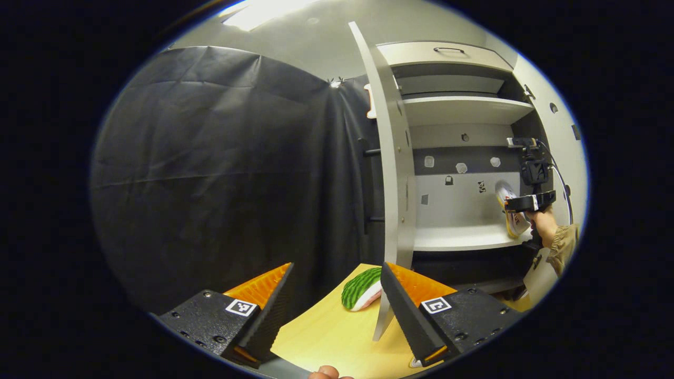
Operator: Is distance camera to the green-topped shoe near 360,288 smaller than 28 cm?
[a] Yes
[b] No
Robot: b
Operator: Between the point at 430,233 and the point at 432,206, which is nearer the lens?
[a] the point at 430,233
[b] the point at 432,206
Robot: a
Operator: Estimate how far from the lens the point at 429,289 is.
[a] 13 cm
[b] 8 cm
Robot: b
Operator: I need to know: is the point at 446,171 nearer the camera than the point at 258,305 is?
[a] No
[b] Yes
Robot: a
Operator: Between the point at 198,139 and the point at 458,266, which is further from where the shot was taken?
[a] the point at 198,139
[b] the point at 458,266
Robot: b
